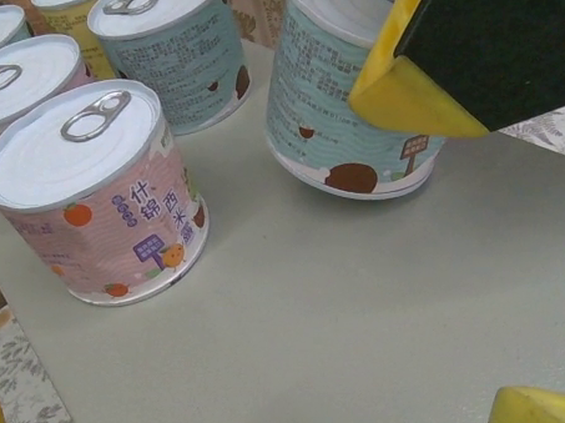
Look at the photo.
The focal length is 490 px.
What is the longest measurement of the pink fruit-print can seen at x=87, y=175? Tell me briefly.
Best guess, 95 mm.
Would a 200 mm slot accommodate the pink fruit-print can seen at x=87, y=175 widthwise? (yes/no)
yes
Roughly how far is the teal-labelled can seen at x=165, y=28 from the pink fruit-print can seen at x=87, y=175 in the actual scene? Tell me briefly.
It comes to 100 mm.
What's the depth of the pink-labelled can seen at x=6, y=84 in this frame? Tell me briefly.
Maybe 236 mm.
